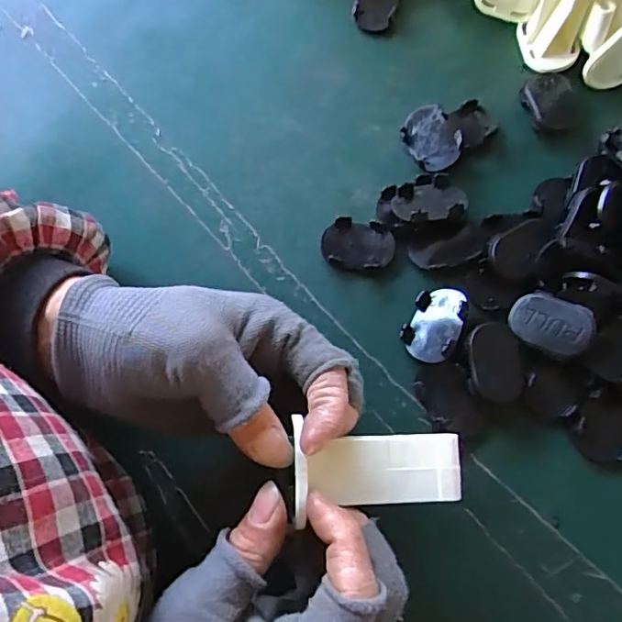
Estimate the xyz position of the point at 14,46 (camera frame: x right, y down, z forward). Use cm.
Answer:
(-20.4, -18.2, 37.5)

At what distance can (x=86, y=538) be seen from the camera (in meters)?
0.196

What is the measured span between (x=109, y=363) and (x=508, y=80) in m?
0.306

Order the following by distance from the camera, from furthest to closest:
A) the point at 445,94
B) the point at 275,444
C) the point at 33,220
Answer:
1. the point at 445,94
2. the point at 33,220
3. the point at 275,444

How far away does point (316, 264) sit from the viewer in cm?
32.5

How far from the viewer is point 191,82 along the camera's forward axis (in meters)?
0.367

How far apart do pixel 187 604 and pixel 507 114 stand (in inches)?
12.99

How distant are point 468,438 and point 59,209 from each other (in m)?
0.239

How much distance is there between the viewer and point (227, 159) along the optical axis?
349 millimetres

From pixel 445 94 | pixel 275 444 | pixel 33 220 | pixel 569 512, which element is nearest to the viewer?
pixel 275 444

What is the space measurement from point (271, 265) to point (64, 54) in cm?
21.1

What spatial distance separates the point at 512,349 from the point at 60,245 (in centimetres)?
23.9

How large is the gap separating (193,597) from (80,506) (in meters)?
0.059

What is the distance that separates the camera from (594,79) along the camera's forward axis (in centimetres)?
35.1

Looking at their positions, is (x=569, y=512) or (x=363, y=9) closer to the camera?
(x=569, y=512)

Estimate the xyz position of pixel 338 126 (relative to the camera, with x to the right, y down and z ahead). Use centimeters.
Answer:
(1.8, -12.0, 35.5)

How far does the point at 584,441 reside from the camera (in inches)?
11.44

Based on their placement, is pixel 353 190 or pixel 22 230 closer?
pixel 22 230

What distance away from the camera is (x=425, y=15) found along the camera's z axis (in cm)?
37.7

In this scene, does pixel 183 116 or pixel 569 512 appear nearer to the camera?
pixel 569 512

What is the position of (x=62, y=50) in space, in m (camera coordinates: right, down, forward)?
(-0.170, -0.178, 0.374)

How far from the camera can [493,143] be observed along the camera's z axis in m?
0.345

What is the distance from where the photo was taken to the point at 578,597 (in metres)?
0.272
